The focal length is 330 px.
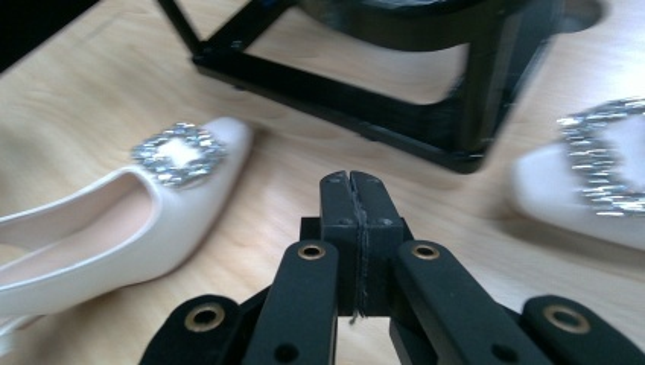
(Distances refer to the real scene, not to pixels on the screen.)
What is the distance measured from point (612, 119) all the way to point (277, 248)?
169 mm

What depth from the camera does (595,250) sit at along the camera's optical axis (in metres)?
0.15

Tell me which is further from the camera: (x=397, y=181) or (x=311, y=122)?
(x=311, y=122)

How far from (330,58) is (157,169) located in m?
0.16

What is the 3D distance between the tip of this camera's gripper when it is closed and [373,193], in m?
0.02

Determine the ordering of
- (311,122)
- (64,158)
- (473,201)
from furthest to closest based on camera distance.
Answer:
(64,158) > (311,122) > (473,201)

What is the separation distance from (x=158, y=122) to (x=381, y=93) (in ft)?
0.63

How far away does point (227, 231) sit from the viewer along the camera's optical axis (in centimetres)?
20.5

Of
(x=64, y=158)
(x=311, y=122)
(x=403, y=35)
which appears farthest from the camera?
(x=64, y=158)

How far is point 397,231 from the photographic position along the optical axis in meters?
0.08

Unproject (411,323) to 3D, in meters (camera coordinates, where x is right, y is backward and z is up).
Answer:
(0.019, -0.067, -0.029)

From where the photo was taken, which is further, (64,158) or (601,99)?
(64,158)

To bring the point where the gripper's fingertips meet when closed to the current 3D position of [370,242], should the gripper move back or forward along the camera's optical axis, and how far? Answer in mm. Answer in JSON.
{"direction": "back", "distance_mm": 37}

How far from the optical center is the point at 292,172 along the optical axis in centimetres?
21.7

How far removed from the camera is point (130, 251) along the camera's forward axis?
0.543 feet

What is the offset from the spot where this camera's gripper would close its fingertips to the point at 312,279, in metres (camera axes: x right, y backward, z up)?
(-0.011, 0.050, -0.010)

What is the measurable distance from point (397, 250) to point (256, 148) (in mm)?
180

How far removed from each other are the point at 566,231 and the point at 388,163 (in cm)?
9.4

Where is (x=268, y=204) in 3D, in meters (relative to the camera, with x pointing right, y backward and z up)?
(-0.033, -0.208, -0.013)

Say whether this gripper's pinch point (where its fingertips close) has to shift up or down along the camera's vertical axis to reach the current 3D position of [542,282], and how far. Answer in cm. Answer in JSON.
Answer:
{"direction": "down", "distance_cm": 3.6}

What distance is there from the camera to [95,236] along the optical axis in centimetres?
21.7

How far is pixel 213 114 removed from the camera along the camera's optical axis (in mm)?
270

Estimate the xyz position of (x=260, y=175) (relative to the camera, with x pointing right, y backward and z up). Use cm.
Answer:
(-4.0, -22.2, 0.5)

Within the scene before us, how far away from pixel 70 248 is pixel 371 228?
0.698 ft

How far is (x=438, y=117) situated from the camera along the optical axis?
0.19 meters

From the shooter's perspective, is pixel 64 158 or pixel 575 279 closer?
pixel 575 279

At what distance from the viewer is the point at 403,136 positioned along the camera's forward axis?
0.19 meters
